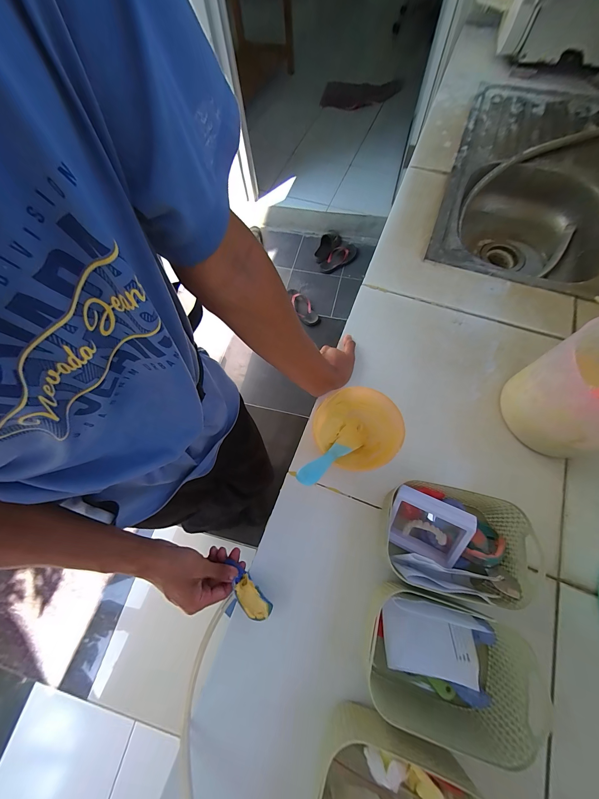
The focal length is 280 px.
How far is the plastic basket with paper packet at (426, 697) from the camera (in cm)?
32.7
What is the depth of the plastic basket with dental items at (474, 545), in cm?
36.4
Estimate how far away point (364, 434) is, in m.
0.38
